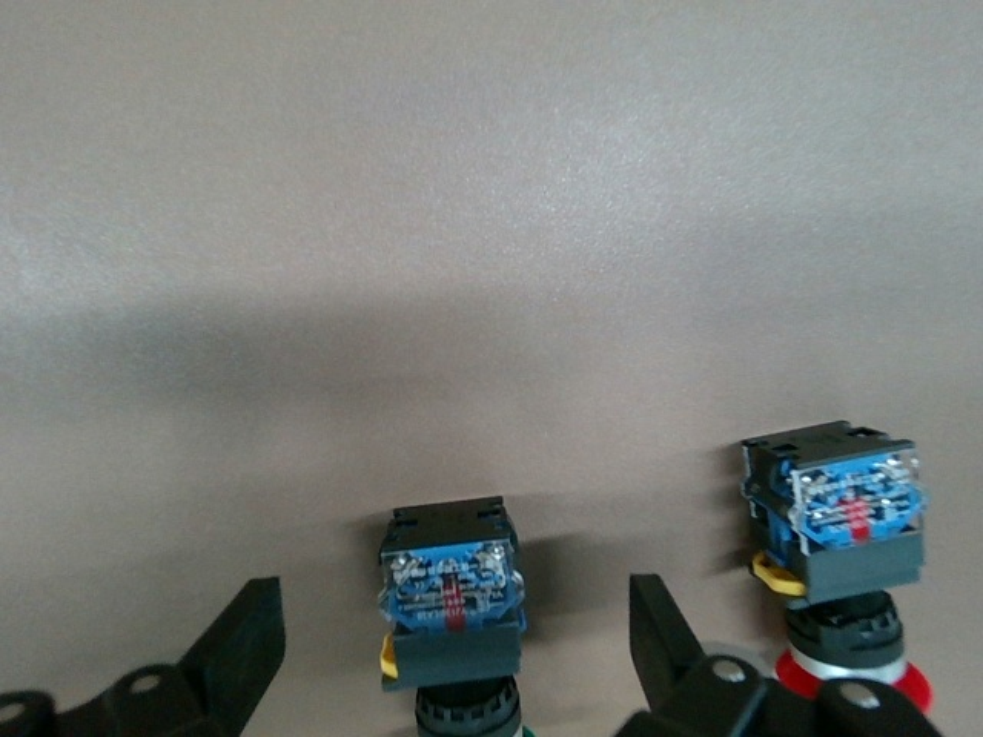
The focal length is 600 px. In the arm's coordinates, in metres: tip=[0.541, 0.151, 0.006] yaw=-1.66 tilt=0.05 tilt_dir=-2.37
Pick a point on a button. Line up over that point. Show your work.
Button: at (449, 614)
Spot straight below the gripper: (455, 587)
Offset right in the picture ≈ -0.001 m
Offset up in the picture ≈ 0.001 m
Picture right, in the arm's axes = (cos(yaw), sin(yaw)) = (cos(-1.66), sin(-1.66)) = (-0.089, -0.996)
Picture up, in the arm's axes = (-sin(yaw), cos(yaw)) = (0.996, -0.089)
Move = offset right × picture right + offset up × picture up = -0.001 × (-0.089, -0.996) + 0.001 × (0.996, -0.089) = (0.001, 0.001) m
Goal = tip + move = (0.541, 0.151) + (0.001, 0.001) = (0.542, 0.152) m
Distance to move = √(0.001² + 0.001²) = 0.001 m
Lined up before moving (within 0.02 m)? 0.001 < 0.02, so yes
